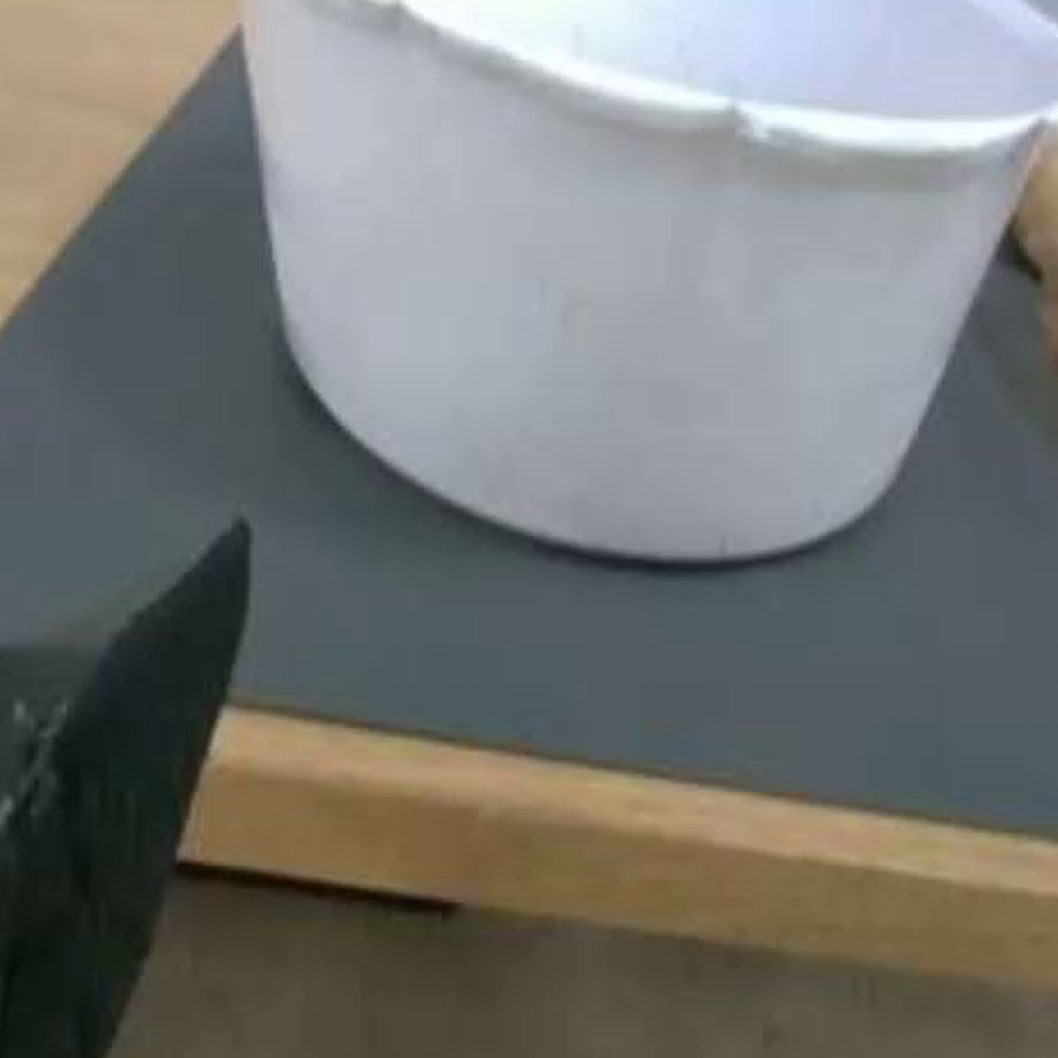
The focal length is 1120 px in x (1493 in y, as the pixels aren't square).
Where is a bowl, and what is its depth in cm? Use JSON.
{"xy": [633, 225], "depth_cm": 23.0}
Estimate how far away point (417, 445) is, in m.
0.278
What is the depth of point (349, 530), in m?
0.273
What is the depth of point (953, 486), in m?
0.337
